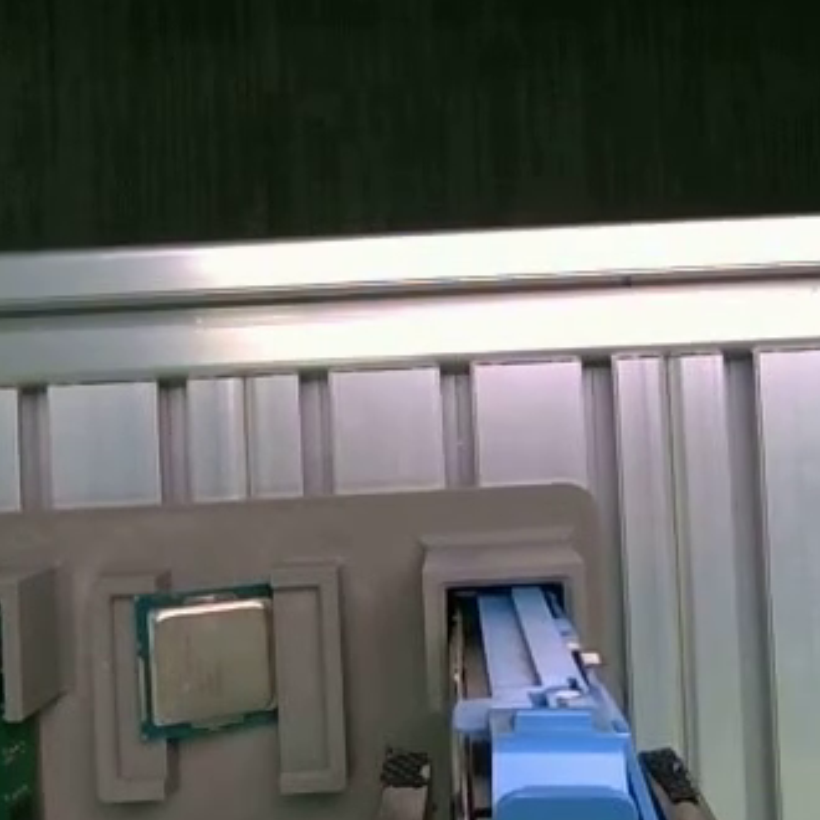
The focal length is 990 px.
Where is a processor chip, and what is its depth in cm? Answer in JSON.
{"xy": [205, 639], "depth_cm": 25.4}
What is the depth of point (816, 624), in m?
0.271
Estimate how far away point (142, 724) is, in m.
0.254
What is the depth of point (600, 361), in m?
0.275
